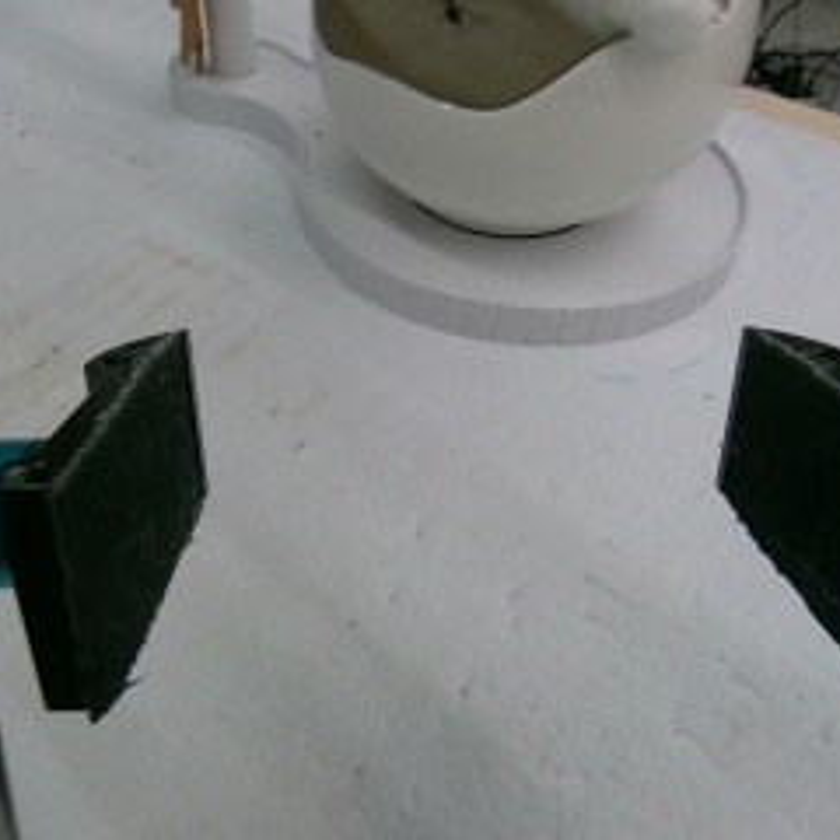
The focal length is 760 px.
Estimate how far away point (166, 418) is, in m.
0.101
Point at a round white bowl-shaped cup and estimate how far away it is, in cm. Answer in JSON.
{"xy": [530, 166], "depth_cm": 21.1}
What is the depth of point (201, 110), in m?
0.325
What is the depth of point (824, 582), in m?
0.087
